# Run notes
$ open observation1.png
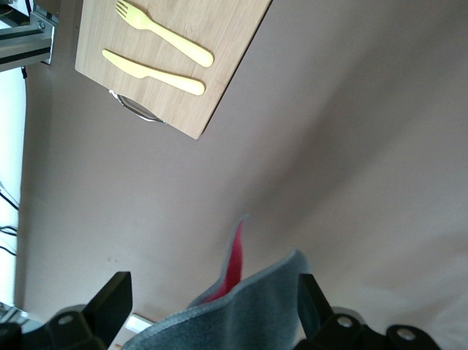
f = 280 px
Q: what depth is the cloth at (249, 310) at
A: The depth is 180 mm.
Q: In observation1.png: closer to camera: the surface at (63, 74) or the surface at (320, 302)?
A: The surface at (320, 302).
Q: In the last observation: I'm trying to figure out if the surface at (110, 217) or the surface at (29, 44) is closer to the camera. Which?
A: The surface at (29, 44) is nearer the lens.
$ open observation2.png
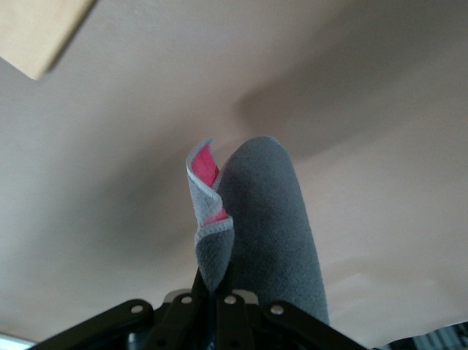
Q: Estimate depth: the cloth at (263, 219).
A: It's 166 mm away.
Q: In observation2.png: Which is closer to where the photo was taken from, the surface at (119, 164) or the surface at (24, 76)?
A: The surface at (24, 76) is in front.
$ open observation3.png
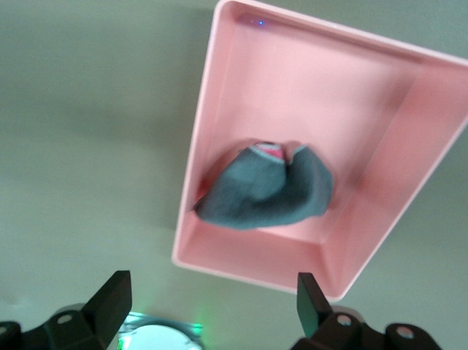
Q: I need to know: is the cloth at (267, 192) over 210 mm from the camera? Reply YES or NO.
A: YES.
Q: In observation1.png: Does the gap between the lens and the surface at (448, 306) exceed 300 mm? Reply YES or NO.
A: YES.
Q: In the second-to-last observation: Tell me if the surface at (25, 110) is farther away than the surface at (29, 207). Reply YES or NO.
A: NO.
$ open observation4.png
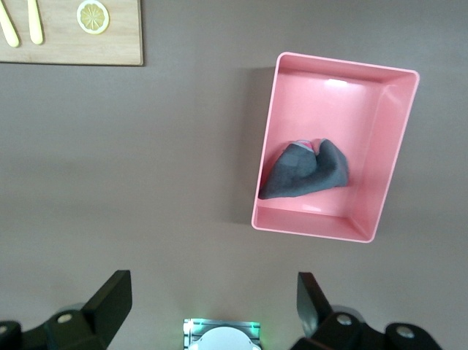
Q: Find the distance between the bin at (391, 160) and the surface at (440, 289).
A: Just about 412 mm.
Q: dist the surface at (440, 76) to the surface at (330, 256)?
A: I'd say 443 mm.
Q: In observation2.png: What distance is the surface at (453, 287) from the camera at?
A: The depth is 508 mm.
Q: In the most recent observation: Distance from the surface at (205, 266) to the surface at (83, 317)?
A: About 588 mm.
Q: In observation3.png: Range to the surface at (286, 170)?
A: It's 393 mm away.
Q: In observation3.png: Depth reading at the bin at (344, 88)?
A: The depth is 343 mm.
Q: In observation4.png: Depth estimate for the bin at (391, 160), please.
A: It's about 506 mm away.
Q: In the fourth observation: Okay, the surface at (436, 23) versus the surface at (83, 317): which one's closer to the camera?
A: That would be the surface at (83, 317).
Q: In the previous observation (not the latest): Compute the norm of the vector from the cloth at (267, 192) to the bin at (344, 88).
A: Estimated: 163 mm.
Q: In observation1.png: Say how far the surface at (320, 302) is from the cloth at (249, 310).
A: Roughly 75 mm in a straight line.
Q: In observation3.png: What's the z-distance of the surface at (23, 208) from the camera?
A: It's 493 mm away.
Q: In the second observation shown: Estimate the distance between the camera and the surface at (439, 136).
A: The surface at (439, 136) sits about 309 mm away.
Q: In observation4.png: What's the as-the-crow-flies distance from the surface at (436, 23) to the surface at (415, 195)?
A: About 344 mm.
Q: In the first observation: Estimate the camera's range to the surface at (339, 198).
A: 516 mm or so.
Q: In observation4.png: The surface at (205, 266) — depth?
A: I'd estimate 677 mm.
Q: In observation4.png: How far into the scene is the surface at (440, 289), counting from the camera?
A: Estimated at 680 mm.
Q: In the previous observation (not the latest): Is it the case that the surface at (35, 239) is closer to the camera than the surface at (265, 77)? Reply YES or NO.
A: NO.
